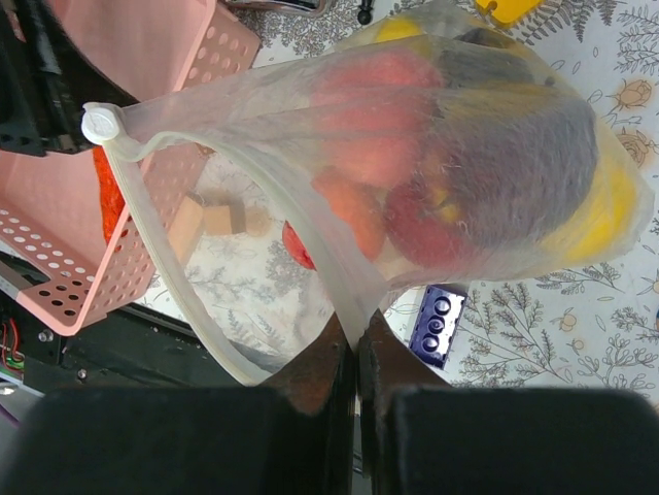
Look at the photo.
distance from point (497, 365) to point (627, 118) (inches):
8.0
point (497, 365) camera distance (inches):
13.6
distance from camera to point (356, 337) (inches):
4.3
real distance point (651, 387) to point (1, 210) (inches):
23.7
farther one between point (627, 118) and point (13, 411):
point (13, 411)
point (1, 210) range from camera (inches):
18.2
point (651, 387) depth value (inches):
12.2
